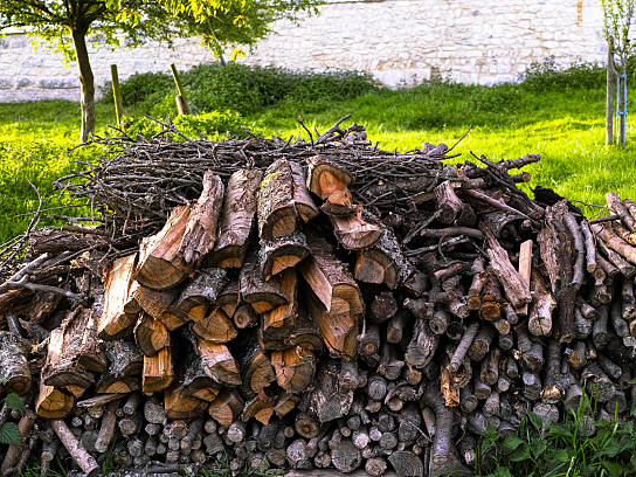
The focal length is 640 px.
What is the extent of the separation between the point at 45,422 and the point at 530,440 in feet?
8.73

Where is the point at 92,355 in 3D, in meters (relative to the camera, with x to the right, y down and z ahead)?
(-1.21, 0.63, 3.51)

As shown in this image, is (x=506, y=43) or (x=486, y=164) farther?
(x=506, y=43)

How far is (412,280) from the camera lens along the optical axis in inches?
144

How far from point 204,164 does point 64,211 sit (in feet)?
13.2

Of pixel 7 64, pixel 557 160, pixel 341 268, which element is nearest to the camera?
pixel 341 268

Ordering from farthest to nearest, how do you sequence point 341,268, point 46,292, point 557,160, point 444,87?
point 444,87 → point 557,160 → point 46,292 → point 341,268

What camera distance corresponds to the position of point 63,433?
357cm

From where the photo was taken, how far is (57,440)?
3633mm

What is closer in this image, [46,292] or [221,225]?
[221,225]

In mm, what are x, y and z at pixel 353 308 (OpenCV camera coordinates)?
(185, 361, 3336)

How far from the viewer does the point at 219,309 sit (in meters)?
3.43

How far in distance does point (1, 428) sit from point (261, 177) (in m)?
1.98

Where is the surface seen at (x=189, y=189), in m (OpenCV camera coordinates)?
(-0.86, -0.33, 4.35)

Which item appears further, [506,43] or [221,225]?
[506,43]

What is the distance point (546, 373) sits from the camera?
3.42 metres

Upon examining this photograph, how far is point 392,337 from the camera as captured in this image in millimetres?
3530

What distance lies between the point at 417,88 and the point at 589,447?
1499cm

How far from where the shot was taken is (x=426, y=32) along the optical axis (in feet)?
62.8

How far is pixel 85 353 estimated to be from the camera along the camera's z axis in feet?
11.5

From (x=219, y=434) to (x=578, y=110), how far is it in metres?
11.2

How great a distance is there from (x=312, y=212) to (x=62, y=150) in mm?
8950

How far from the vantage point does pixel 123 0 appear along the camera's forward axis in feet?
41.3
